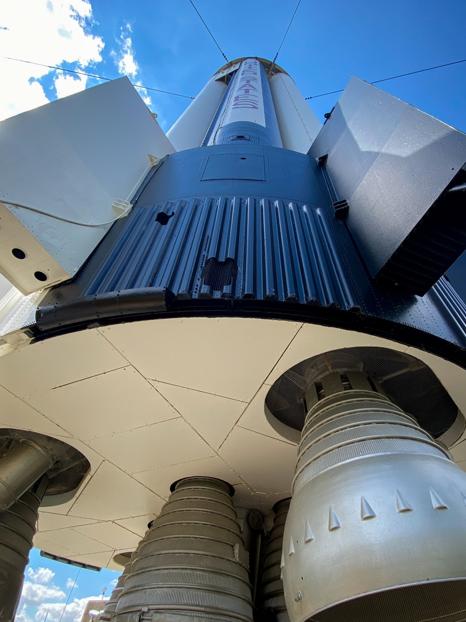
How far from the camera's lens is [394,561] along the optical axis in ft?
7.58

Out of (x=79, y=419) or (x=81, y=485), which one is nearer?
(x=79, y=419)

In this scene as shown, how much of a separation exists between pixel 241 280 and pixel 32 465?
12.0ft

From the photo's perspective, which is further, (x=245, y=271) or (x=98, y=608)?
(x=98, y=608)

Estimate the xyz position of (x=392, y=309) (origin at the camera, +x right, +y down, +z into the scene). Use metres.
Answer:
(1.65, -0.02, 4.07)

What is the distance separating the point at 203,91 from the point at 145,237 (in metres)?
16.5

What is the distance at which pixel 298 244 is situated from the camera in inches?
179

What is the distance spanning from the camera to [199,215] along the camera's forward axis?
502 cm

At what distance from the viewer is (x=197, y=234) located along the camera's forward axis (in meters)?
4.65

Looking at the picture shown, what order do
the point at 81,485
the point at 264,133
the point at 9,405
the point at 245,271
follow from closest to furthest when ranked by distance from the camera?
the point at 245,271
the point at 9,405
the point at 81,485
the point at 264,133

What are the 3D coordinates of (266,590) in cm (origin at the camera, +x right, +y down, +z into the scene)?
(42, 350, 496)

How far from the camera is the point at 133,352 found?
160 inches

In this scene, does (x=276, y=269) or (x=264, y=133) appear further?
(x=264, y=133)

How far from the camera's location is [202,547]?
4.52m

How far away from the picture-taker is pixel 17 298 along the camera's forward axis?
5.25m

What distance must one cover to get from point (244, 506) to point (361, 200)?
483 centimetres

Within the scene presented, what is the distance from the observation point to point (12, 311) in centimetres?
490

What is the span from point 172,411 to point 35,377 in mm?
1490

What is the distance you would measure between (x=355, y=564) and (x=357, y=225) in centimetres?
402

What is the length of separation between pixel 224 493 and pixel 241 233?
3.50 m

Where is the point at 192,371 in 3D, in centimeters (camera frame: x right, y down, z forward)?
(-41, 63, 422)

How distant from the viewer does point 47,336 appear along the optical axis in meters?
3.89

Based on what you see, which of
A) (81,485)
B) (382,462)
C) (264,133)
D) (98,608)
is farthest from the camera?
(98,608)
